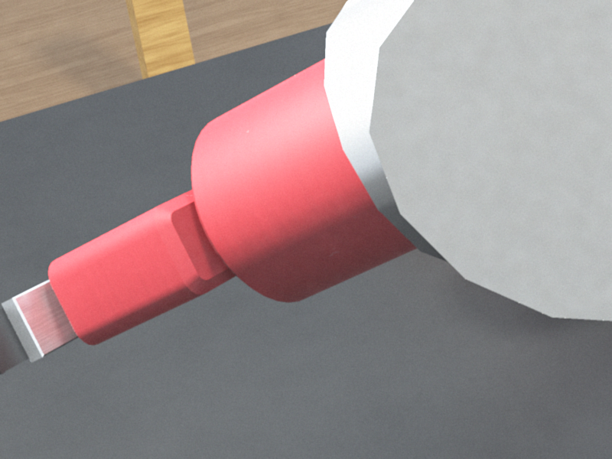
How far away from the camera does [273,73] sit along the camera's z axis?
3.545 ft

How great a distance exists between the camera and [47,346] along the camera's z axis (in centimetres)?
54.4

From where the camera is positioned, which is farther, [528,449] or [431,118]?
[528,449]

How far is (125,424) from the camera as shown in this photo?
2.640 ft

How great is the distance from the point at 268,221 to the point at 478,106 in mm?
100

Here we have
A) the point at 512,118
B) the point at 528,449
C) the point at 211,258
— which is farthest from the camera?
the point at 528,449

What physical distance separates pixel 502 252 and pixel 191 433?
0.358 meters

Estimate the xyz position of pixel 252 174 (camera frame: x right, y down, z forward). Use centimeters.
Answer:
(-1.5, -1.6, 51.8)

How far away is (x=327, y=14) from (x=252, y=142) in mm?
2128

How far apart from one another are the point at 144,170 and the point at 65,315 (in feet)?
1.481

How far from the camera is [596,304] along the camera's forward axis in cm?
46.0

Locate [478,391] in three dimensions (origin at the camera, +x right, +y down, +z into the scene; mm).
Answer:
(75, 71, 788)

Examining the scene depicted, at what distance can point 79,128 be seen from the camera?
1.057 metres

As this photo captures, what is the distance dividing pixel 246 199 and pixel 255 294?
0.361m

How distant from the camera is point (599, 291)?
0.457 meters

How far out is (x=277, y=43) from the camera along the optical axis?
1.115 metres

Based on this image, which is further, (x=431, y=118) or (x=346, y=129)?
(x=346, y=129)

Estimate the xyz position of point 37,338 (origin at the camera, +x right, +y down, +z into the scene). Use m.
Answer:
(-0.080, 0.033, 0.542)

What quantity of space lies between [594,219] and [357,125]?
0.239 ft

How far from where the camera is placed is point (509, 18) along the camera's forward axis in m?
0.423

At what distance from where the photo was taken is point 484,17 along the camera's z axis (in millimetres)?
424

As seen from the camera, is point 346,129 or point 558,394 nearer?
point 346,129

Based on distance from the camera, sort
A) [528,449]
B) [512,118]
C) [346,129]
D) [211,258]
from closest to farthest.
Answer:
[512,118]
[346,129]
[211,258]
[528,449]
